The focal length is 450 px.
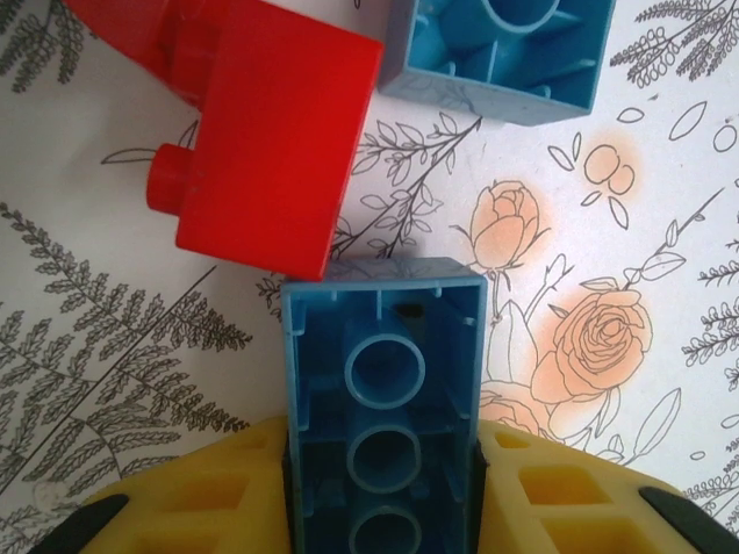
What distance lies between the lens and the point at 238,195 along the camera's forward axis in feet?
0.184

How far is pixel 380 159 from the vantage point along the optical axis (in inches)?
3.53

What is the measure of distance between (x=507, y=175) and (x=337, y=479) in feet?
0.228

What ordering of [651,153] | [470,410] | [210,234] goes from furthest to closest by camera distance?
[651,153] > [470,410] > [210,234]

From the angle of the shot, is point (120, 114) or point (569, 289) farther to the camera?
point (569, 289)

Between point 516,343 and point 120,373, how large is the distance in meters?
0.084

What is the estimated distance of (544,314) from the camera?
0.339 ft

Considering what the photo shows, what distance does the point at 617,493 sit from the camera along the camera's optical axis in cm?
6.3

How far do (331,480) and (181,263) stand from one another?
0.050 meters

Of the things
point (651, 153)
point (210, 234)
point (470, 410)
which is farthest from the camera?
point (651, 153)

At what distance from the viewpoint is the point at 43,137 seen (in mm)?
78

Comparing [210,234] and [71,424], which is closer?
[210,234]

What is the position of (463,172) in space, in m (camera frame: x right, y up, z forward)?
(0.019, 0.022, 0.093)

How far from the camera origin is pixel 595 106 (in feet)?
0.314

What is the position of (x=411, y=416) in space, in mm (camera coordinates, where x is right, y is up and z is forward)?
(8, -26, 83)

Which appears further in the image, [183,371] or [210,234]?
[183,371]

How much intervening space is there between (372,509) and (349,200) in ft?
0.189

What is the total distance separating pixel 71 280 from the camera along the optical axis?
84 mm

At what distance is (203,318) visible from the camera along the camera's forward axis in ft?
0.294

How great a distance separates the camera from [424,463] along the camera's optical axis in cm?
8.5

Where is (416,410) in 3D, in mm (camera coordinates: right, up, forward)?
(9, -25, 85)

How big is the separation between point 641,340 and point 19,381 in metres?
0.136

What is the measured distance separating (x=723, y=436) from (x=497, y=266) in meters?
0.085
